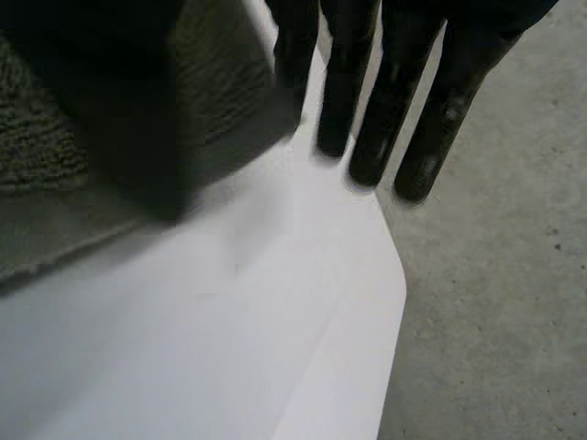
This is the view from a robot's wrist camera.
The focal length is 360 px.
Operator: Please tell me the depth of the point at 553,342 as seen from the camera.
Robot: Approximately 21.0 inches.
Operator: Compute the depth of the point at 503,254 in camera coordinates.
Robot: Depth: 20.4 inches.
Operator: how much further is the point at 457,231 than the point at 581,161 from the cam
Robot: Just about 3.4 inches.
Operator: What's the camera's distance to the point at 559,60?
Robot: Close to 16.5 inches.
